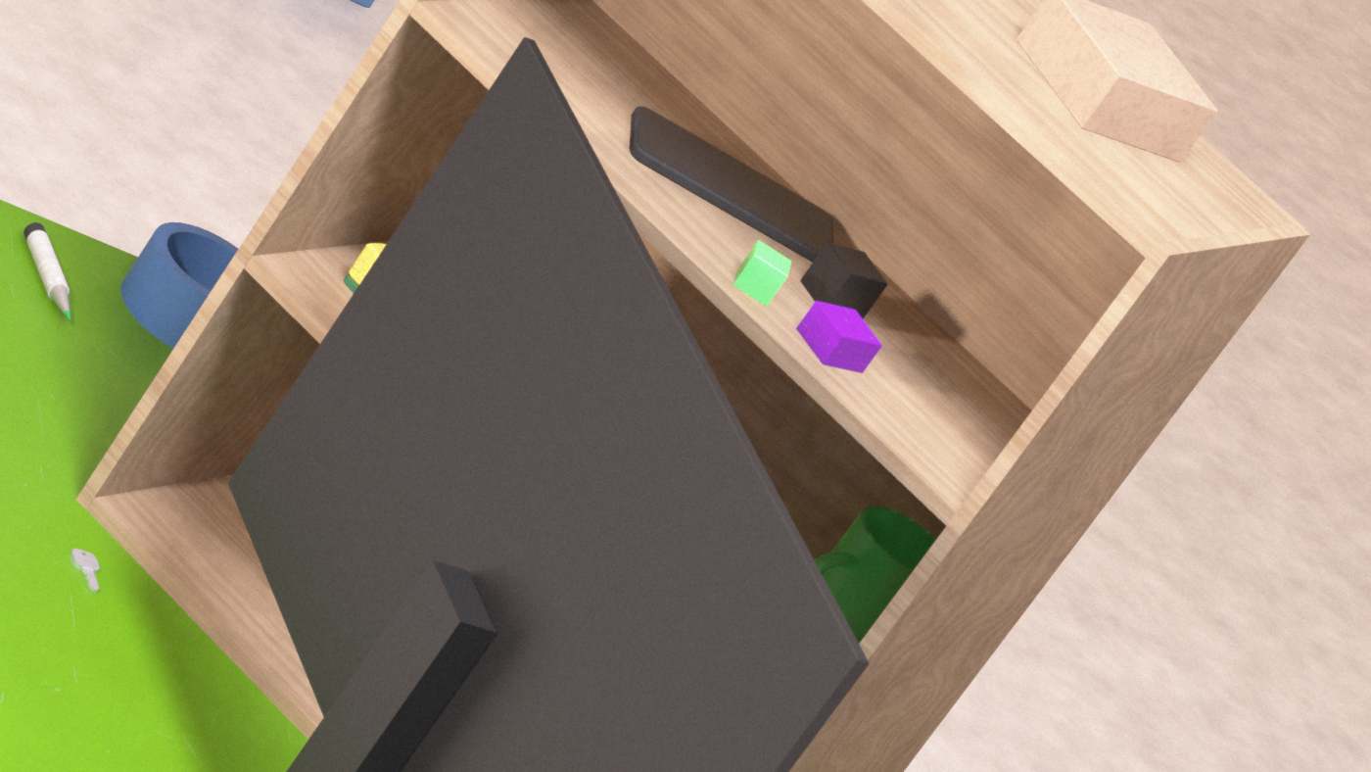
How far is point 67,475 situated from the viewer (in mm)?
3299

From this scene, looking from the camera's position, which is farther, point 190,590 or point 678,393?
point 190,590

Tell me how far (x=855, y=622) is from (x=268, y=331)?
45.7cm

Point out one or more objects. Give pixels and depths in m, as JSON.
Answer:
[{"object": "block", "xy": [762, 272], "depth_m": 3.031}, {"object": "cube", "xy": [844, 278], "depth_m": 3.070}]

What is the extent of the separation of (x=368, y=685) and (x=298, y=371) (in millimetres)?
528

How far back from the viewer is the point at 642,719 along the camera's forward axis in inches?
106.29

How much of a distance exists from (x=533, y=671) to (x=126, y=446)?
0.551 metres

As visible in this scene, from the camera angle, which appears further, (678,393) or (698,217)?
(698,217)

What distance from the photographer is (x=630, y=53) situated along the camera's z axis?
3.245 meters

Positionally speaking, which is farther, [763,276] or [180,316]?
[180,316]

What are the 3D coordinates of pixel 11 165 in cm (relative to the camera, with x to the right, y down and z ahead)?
(-68.1, -22.3, 508.7)

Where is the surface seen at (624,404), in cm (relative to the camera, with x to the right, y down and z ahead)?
(-3.4, 1.0, 279.5)

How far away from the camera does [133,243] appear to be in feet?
16.737

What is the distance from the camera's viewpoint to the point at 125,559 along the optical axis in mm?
3255

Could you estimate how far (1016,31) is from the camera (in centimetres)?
303.4

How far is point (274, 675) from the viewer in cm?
322.2

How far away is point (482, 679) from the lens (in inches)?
111.59
